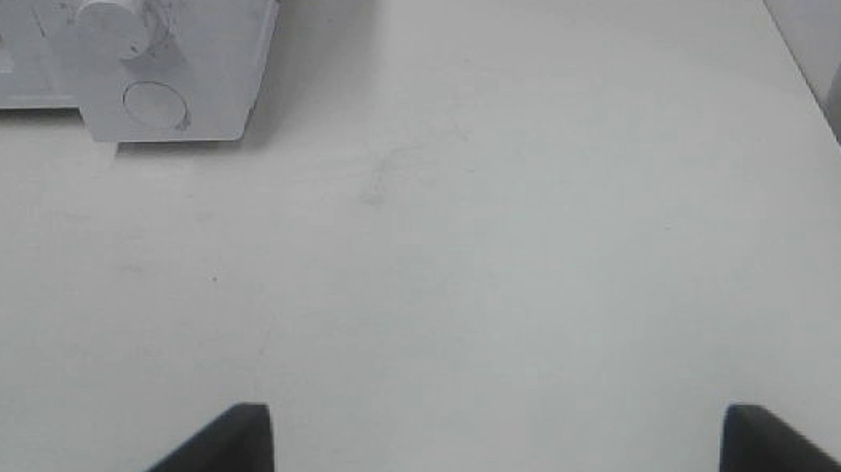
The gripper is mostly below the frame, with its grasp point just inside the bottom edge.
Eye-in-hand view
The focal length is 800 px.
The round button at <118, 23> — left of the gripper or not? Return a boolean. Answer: True
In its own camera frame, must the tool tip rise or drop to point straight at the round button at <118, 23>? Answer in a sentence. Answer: As shown by the wrist cam, the gripper reaches the round button at <118, 23> in aim by moving up.
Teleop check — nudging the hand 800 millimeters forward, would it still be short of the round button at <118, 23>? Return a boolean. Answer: False
